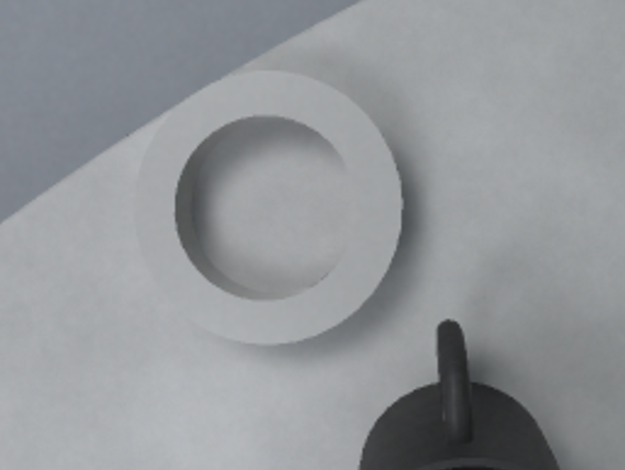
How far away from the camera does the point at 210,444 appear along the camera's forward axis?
0.34m

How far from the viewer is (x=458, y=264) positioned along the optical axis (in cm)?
31.9

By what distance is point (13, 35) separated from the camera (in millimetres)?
1042

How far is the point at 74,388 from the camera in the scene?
348 mm

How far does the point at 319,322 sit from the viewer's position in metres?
0.30

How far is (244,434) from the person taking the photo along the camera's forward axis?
0.34 meters

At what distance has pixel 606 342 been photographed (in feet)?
1.02
